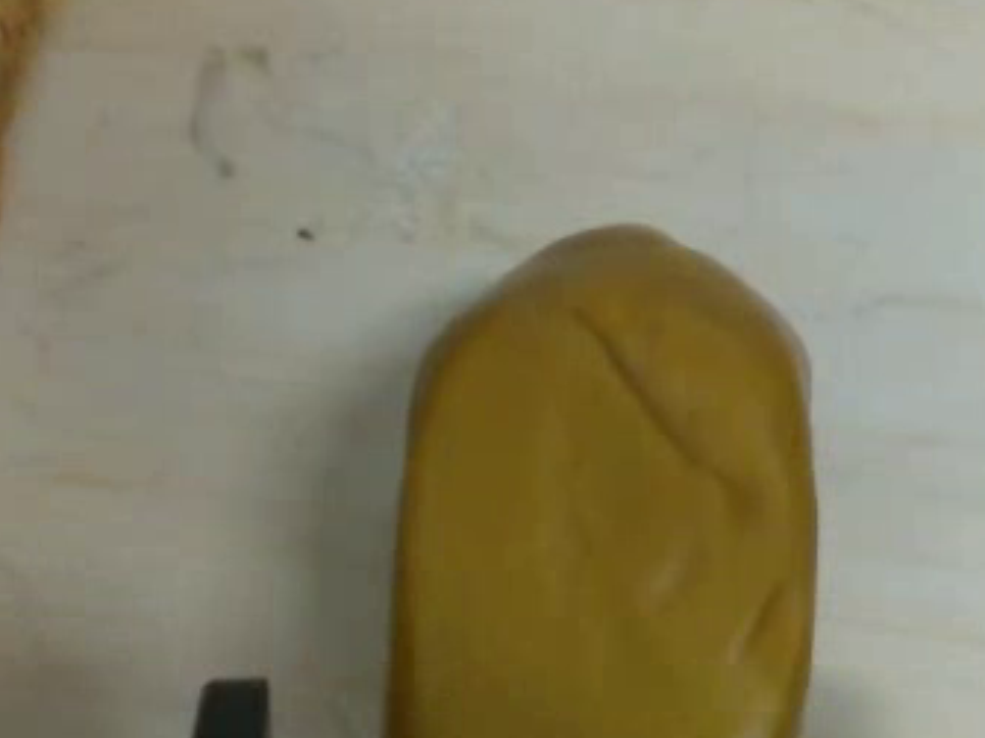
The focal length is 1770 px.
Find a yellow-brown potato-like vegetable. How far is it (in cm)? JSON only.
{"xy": [607, 568], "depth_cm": 19.3}
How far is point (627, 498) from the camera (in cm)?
19.6
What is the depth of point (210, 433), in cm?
25.5
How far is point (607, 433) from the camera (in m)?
0.198
